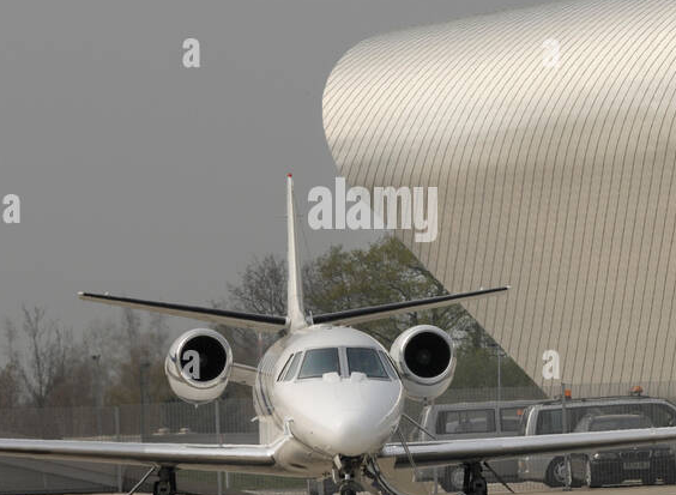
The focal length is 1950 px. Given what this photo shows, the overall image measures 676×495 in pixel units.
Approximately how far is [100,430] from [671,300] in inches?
983

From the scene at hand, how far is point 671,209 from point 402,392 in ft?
153

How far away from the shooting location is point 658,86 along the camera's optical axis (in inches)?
2756

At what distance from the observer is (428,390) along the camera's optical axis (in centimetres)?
2720

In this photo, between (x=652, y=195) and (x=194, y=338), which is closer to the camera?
(x=194, y=338)

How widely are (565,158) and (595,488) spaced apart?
32701 millimetres

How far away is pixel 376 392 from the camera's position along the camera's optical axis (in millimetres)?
24385

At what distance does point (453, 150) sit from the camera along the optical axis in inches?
3011

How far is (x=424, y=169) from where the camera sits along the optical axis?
77.4 m

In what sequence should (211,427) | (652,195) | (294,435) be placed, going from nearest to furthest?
(294,435), (211,427), (652,195)

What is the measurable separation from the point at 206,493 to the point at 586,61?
28394mm

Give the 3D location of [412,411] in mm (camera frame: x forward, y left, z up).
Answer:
(50715, -1953, -4278)

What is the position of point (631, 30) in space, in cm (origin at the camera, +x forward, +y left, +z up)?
(7265, -1094, 810)

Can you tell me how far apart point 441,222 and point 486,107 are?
5.12 m

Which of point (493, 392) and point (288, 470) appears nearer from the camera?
point (288, 470)

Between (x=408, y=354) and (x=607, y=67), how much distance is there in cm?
4638

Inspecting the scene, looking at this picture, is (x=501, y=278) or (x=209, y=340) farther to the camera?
(x=501, y=278)

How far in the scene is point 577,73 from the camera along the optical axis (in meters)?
73.5

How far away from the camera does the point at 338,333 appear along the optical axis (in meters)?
25.7

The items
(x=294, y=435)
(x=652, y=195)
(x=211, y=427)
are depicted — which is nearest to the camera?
(x=294, y=435)

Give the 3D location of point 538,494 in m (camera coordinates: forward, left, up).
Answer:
(39.20, -4.05, -4.98)

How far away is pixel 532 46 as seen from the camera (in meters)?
76.2

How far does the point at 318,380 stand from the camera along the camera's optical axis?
24868 millimetres
